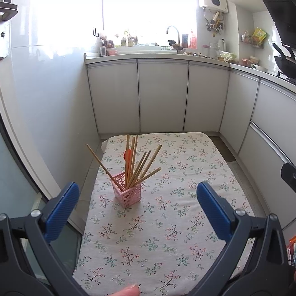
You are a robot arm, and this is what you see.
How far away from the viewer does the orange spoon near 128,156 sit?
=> approximately 43.4 cm
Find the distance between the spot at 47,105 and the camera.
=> approximately 49.0 cm
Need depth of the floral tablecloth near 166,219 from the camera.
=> approximately 40.8 cm
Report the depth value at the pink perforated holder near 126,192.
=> approximately 38.2 cm
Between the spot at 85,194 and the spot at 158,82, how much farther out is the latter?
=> approximately 16.3 cm
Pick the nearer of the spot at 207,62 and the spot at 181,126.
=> the spot at 207,62
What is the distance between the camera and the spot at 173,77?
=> approximately 97.4 cm
